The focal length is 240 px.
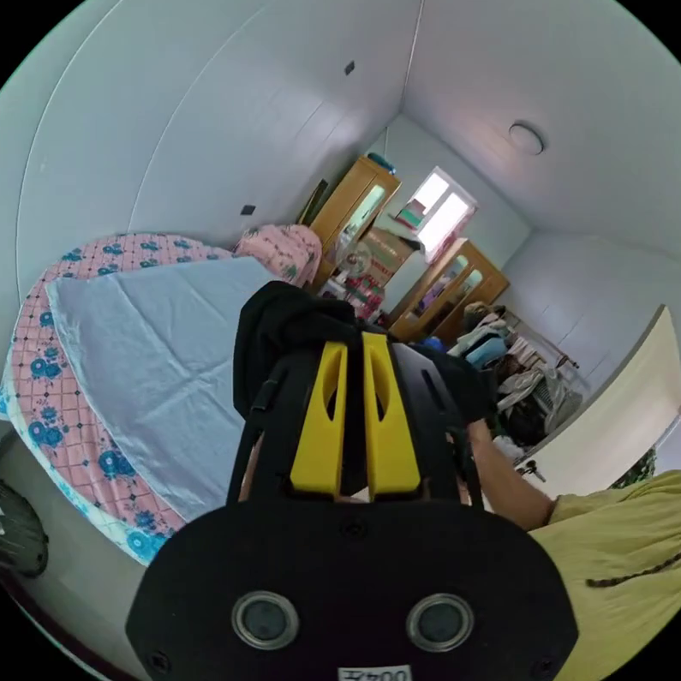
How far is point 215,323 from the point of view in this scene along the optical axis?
0.967m

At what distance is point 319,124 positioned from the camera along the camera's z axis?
1.949 metres

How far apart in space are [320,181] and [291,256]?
1775mm

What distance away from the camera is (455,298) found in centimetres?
445.9

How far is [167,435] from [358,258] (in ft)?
10.870

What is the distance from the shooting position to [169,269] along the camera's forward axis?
1.006 meters

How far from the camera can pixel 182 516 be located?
0.411 m

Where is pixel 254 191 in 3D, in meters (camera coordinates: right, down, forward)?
(-0.841, -1.426, 1.991)

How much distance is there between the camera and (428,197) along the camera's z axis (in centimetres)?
426.1

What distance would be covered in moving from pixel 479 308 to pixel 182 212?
4.080 metres

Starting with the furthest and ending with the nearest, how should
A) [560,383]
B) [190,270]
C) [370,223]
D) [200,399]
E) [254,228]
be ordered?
[370,223] → [254,228] → [560,383] → [190,270] → [200,399]

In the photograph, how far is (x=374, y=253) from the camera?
12.615ft

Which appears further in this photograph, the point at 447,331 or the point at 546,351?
the point at 447,331

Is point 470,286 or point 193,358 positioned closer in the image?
point 193,358

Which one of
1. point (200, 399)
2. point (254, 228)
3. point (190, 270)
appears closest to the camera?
point (200, 399)

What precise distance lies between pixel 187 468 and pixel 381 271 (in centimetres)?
397.4

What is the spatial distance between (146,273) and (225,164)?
109.3 centimetres

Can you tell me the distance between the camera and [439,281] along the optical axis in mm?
4504

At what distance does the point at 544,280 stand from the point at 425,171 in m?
3.103

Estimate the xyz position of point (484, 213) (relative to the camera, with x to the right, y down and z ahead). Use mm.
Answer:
(3088, -2764, 4229)

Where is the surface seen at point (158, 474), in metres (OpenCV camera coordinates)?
(-0.459, 0.331, 0.446)

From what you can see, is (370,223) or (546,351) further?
(370,223)

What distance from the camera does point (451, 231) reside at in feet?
14.608
